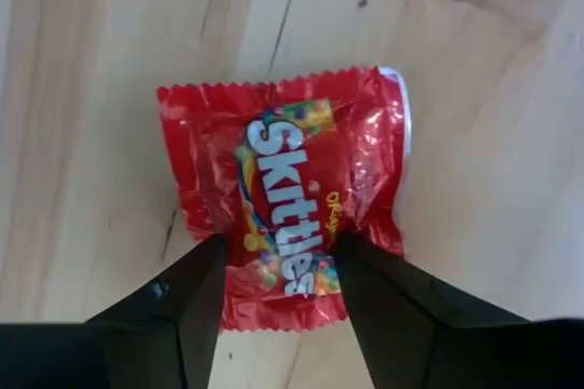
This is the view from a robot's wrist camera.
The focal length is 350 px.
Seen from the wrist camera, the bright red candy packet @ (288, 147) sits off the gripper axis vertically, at 3cm up.
